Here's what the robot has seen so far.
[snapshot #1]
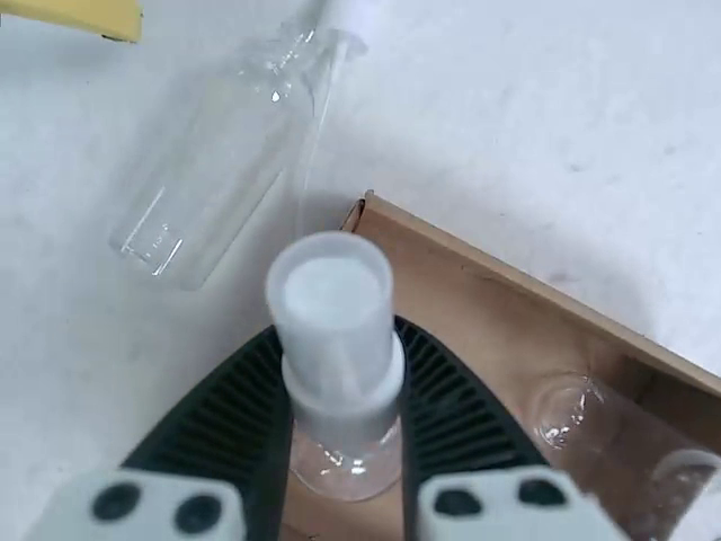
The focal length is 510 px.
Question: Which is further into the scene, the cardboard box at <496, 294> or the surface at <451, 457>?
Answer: The cardboard box at <496, 294>

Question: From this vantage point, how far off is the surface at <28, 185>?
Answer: 23.7 centimeters

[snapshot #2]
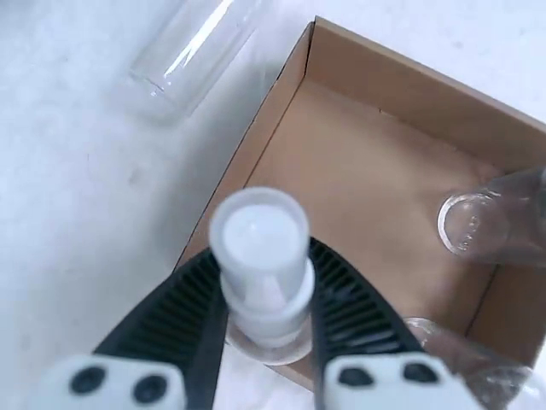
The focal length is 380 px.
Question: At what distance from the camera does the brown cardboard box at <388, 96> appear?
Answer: 22.2 centimeters

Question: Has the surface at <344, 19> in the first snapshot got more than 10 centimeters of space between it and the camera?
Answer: Yes

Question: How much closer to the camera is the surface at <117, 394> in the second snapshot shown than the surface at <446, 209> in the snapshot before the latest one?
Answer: 16.9 centimeters

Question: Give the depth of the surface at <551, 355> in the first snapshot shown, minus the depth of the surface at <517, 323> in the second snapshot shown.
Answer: 4.4 centimeters

